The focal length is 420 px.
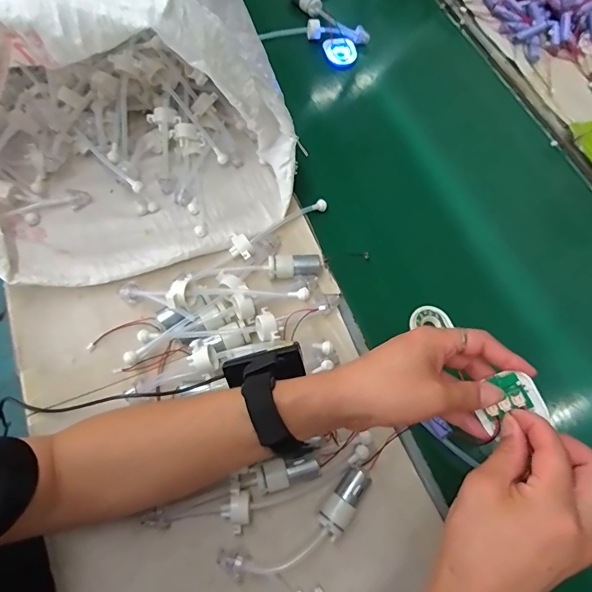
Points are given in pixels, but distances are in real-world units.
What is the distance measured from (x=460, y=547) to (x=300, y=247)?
1.139ft

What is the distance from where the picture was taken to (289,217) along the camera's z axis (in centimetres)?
50.2

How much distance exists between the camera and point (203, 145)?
0.539 meters

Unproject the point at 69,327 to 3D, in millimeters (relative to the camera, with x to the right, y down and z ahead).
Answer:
(-248, 34, 461)

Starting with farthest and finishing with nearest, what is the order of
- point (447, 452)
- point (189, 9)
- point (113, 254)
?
1. point (113, 254)
2. point (447, 452)
3. point (189, 9)

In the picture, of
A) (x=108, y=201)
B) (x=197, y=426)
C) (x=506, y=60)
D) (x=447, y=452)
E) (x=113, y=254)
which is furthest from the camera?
(x=506, y=60)

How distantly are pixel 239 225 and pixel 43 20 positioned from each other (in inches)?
9.89

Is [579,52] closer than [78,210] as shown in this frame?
No

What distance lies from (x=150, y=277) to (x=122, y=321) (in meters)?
0.058

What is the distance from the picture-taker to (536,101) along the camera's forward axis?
0.649m

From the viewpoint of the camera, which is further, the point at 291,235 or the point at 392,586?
the point at 291,235

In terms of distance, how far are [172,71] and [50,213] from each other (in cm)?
23.1

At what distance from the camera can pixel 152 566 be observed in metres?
0.368

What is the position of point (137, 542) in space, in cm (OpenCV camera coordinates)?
(-14.0, 21.9, 37.4)

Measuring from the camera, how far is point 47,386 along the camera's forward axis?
434 mm

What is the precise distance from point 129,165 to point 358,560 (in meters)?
0.482

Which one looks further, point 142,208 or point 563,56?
point 563,56

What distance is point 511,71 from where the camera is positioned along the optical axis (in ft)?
2.225

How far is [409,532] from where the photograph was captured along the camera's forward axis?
378 millimetres

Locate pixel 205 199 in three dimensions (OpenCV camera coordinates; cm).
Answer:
(-11.7, -12.4, 54.4)

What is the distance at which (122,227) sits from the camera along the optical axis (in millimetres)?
508

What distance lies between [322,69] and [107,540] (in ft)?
2.223

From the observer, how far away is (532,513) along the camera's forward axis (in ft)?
0.823
